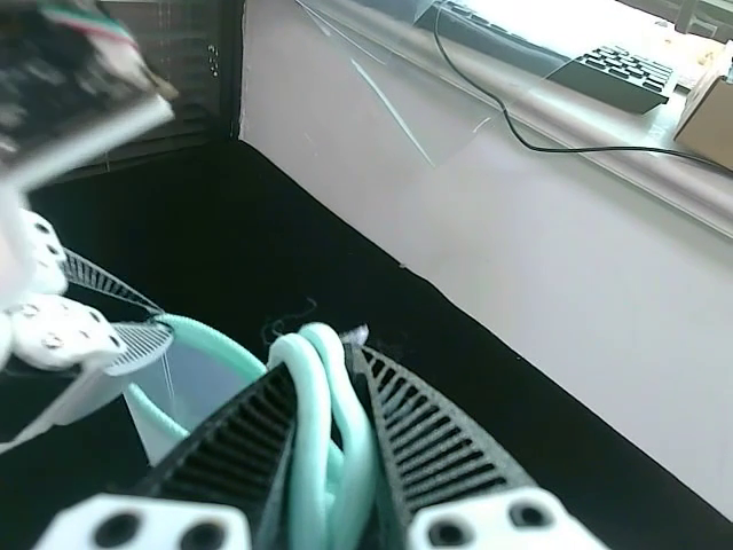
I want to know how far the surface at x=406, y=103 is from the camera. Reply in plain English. Estimated at 53.2 cm.
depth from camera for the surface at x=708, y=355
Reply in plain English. Around 42.2 cm.
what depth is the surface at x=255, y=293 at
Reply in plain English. It's about 58.2 cm away.
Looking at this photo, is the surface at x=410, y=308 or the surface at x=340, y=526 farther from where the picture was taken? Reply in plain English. Probably the surface at x=410, y=308.
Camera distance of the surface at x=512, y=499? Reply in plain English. The camera is 7.8 cm from the surface at x=512, y=499.
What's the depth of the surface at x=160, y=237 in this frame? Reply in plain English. It's about 61.8 cm away.
